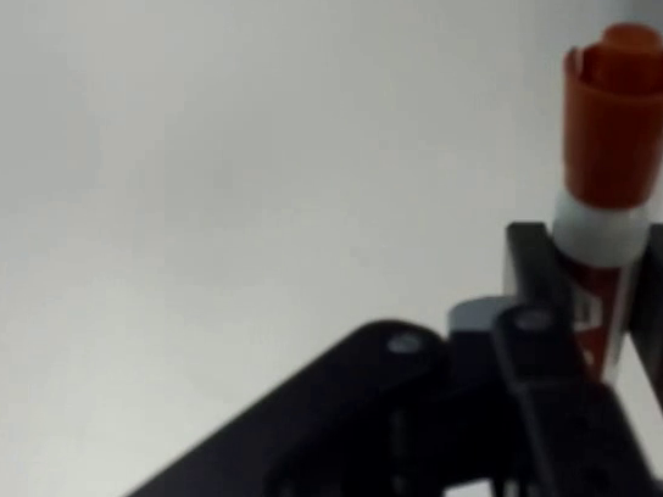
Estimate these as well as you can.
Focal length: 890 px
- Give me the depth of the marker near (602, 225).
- approximately 14.8cm
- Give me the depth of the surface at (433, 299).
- approximately 27.2cm
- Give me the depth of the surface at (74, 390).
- approximately 28.7cm
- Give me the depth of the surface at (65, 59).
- approximately 26.3cm
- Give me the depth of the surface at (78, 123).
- approximately 26.7cm
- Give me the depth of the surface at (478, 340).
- approximately 13.0cm
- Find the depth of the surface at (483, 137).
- approximately 25.9cm
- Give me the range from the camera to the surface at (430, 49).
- approximately 25.4cm
